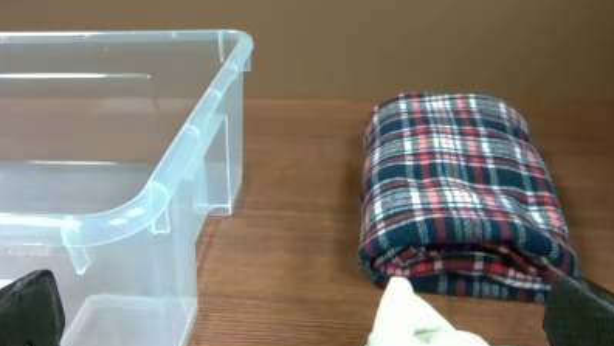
The distance from the camera to the container at <39, 151> is 19.8 inches.
The distance from the camera to the plaid cloth at <464, 224> is 12.7 inches.
In reality, the plaid cloth at <464, 224> is 5.4 inches wide.
